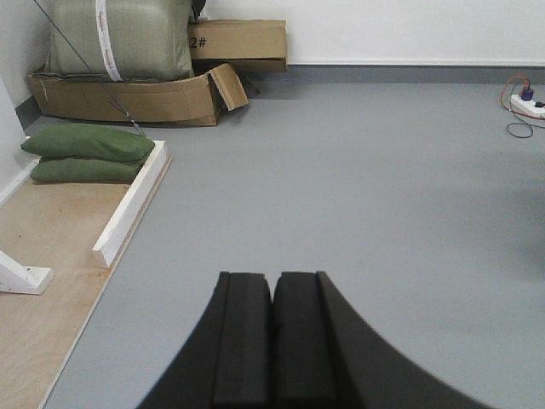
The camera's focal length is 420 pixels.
Prompt: Which of these is closer to the viewer: point 333,20 or the bare grey floor @ 383,187?
Response: The bare grey floor @ 383,187, by the look of it.

Prompt: From this vantage point, how far off is point 105,120? In feet, please.
Response: It's 7.0 feet away.

Prompt: Which is nearer to the camera, would you say: point 291,128 or point 444,221?
Response: It looks like point 444,221 is nearer.

Prompt: What depth does the camera see point 383,194 at? In feet, please.
Response: 5.3 feet from the camera.

